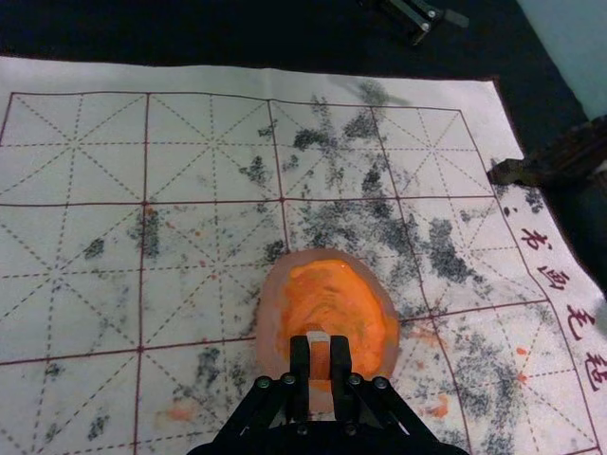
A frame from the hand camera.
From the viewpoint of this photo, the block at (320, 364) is 15 centimeters away.
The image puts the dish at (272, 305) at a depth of 23 centimeters.
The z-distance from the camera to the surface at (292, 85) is 34 centimeters.
